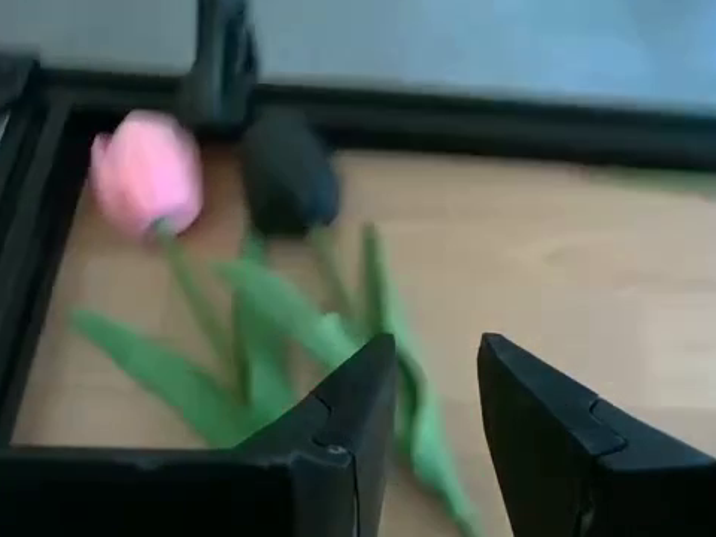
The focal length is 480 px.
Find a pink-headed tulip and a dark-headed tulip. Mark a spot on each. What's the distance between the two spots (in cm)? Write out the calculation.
Pink-headed tulip: pixel (149, 172), depth ≈ 18.3 cm
Dark-headed tulip: pixel (287, 176), depth ≈ 18.7 cm
Offset across the image ≈ 5.2 cm
Depth offset = 18.7 - 18.3 = 0.4 cm
Distance = √(offset across the image² + depth offset²) = √(5.2² + 0.4²) = 5.2 cm
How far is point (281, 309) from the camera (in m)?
0.18
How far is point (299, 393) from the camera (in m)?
0.18
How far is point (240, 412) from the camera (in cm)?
17.1
